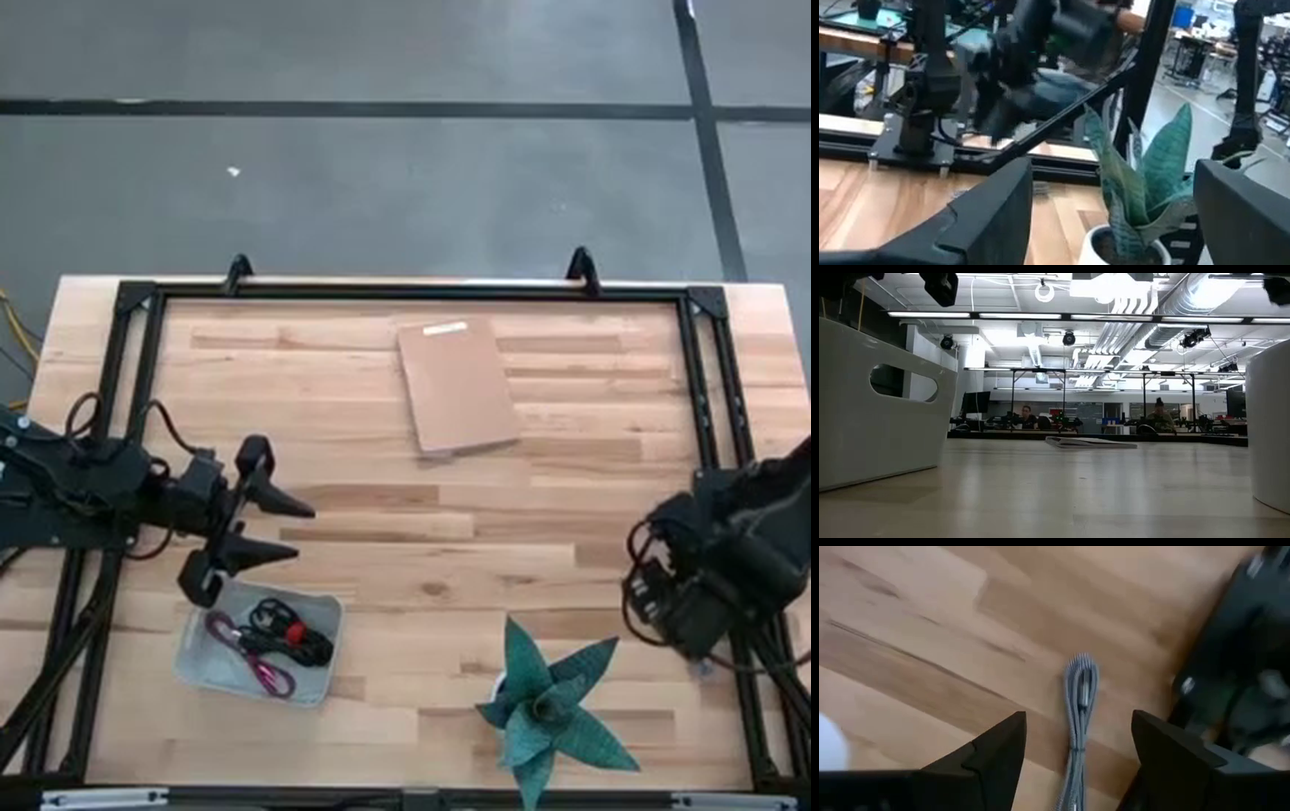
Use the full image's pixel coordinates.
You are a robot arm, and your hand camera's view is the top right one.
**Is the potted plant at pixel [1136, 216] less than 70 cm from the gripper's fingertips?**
Yes

